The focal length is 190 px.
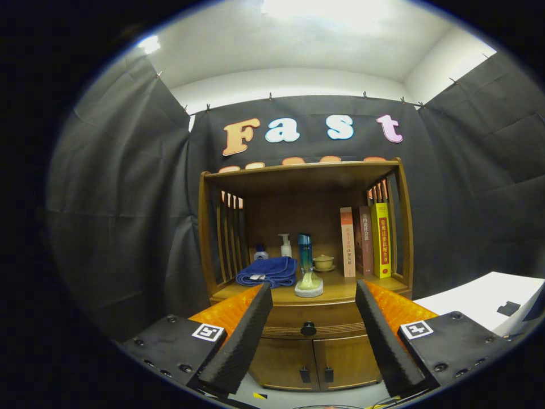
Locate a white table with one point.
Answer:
(482, 297)

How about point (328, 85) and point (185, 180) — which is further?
point (328, 85)

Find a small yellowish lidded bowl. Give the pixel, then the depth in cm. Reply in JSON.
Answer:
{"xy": [323, 262], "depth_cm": 74.8}

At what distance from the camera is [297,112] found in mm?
1555

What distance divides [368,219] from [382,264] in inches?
8.13

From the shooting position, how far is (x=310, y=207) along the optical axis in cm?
89.5

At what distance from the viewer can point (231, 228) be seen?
783mm

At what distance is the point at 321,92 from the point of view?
1653 millimetres

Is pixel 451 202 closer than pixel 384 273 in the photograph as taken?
No

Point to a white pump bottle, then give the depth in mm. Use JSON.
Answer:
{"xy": [285, 245], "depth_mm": 854}

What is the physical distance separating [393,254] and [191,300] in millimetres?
1347

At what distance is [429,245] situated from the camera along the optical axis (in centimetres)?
98.2

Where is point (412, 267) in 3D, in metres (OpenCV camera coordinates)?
(0.390, 0.208, 0.391)

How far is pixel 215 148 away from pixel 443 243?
7.025ft

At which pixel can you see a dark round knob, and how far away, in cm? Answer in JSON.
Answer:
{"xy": [308, 328], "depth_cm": 37.5}

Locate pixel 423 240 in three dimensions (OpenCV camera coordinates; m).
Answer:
(1.084, 0.301, 1.007)

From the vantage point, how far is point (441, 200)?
1033 millimetres

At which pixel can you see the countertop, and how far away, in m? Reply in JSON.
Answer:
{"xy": [340, 291], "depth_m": 0.493}

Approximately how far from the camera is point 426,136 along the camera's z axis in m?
1.22

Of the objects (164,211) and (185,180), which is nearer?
(164,211)

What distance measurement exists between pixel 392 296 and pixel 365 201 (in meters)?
0.84

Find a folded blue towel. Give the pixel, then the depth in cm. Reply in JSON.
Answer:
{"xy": [266, 271], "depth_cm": 64.2}

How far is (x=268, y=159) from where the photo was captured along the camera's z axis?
4.698 ft
